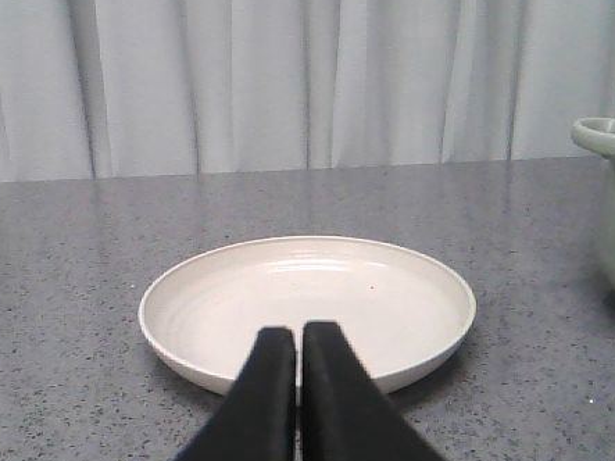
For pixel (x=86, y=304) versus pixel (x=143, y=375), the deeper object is pixel (x=86, y=304).
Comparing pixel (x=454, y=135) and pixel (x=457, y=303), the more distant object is pixel (x=454, y=135).
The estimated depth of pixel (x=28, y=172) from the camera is 31.0 inches.
